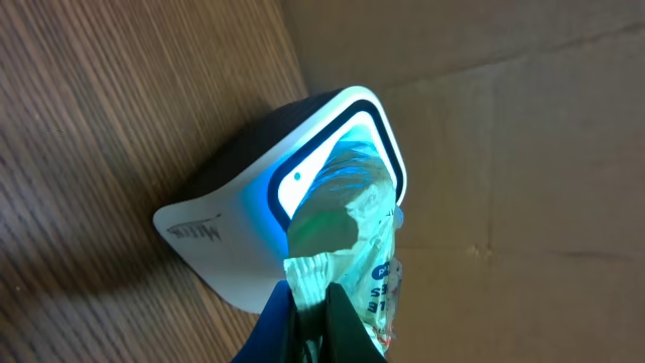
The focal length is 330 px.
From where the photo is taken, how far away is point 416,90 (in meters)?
0.257

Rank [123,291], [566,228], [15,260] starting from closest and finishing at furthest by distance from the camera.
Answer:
1. [15,260]
2. [123,291]
3. [566,228]

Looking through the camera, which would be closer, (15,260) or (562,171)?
(15,260)

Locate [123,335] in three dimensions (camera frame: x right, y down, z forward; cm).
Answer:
(-9.2, 7.3, 15.3)

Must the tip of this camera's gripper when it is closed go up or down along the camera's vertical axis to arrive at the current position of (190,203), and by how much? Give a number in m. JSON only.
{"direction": "up", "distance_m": 0.024}

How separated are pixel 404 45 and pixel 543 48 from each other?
9.1 centimetres

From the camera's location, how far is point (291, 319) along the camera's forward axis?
2.99 inches

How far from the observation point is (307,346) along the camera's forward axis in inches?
3.05

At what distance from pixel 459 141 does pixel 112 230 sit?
0.236m

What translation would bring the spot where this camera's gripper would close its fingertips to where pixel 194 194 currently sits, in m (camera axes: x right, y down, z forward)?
(-0.060, -0.028, 0.063)

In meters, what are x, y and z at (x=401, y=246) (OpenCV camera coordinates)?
(0.079, 0.064, 0.313)

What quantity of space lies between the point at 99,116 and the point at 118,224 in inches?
2.03

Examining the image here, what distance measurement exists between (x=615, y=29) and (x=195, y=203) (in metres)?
0.248

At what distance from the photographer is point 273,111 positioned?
0.240m

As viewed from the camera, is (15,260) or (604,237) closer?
(15,260)

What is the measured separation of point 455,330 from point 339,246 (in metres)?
0.298

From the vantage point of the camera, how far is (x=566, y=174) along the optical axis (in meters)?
0.223

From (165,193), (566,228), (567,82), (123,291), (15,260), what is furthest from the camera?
(566,228)

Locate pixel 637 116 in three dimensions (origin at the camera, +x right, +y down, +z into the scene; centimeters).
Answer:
(18.9, -3.8, 19.3)

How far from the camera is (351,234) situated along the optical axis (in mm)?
85

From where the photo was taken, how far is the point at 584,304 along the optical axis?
0.813ft

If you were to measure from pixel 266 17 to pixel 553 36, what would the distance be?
0.640ft

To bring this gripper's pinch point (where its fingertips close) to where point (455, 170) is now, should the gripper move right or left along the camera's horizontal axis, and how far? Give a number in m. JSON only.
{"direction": "right", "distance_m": 0.110}

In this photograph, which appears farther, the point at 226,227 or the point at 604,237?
the point at 604,237

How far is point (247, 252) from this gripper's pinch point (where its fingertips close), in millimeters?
71

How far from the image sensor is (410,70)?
254 millimetres

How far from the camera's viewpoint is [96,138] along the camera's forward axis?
15.1 cm
